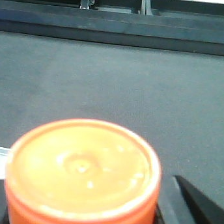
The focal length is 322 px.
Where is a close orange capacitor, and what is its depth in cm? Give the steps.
Position in the image: (83, 187)
Edges: (6, 198), (157, 198)
Size in the image = 157 − 6 = 151 px
True size ≈ 4.0 cm
Distance = focal length × true size ÷ size in the image = 322 × 4.0 ÷ 151 = 8.5 cm
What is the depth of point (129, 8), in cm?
190.4
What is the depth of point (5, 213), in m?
0.114
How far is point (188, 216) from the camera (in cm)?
9.4
